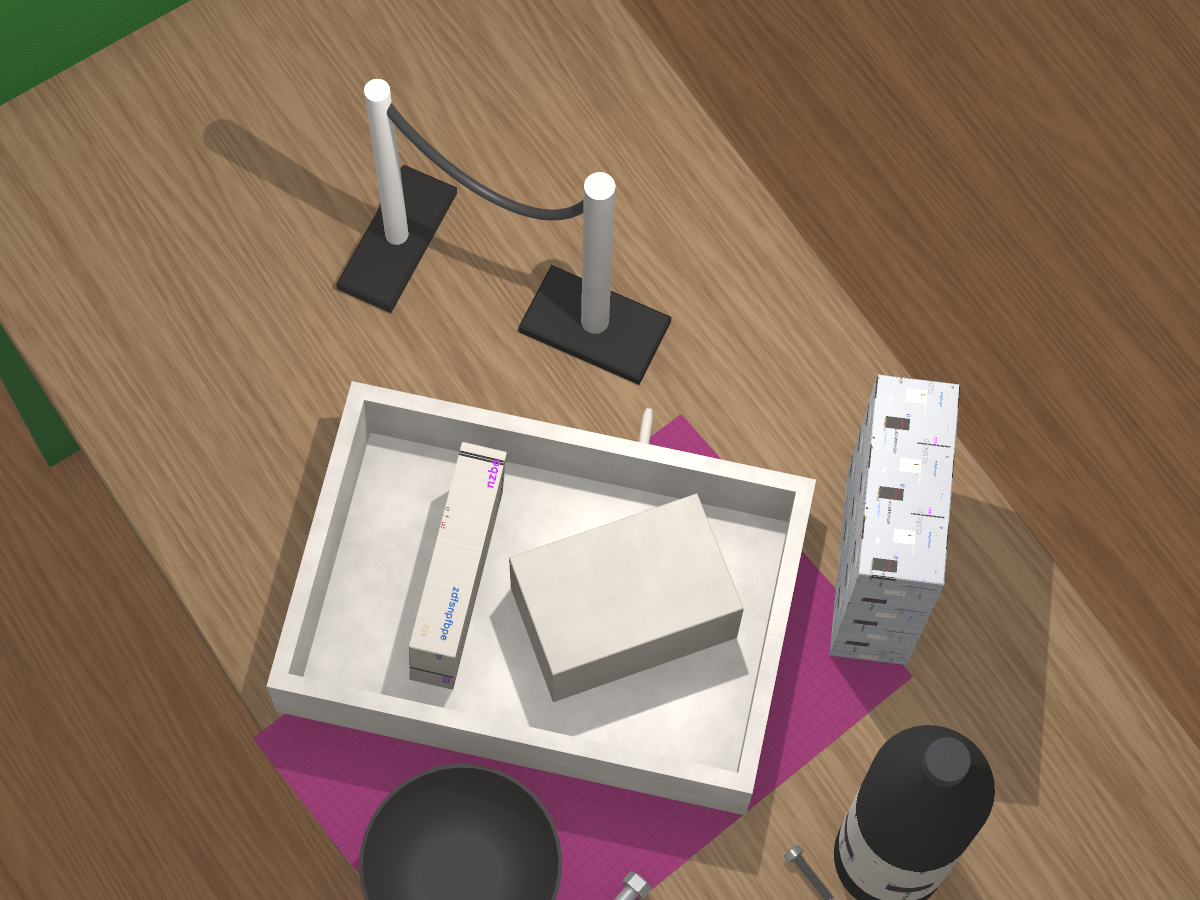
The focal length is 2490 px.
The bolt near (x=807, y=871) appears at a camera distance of 1.93 metres.
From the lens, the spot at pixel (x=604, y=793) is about 1.96 metres away.
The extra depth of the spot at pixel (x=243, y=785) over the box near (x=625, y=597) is 0.77 metres.
